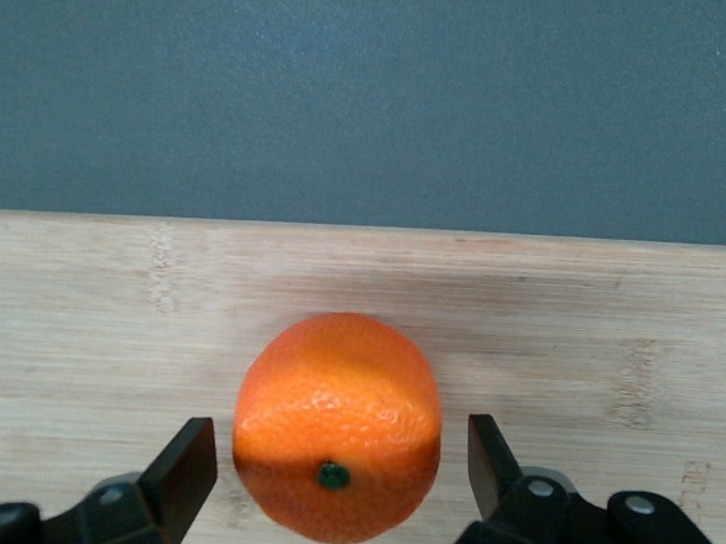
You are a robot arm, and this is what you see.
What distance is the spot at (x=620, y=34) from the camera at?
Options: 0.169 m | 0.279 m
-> 0.169 m
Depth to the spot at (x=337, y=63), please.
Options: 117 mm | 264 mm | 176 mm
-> 176 mm
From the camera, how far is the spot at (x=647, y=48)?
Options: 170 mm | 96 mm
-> 170 mm
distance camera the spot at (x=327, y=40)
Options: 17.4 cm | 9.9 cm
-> 17.4 cm
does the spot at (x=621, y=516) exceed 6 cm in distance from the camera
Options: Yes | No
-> Yes
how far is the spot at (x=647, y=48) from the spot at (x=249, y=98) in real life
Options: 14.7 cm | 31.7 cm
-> 14.7 cm
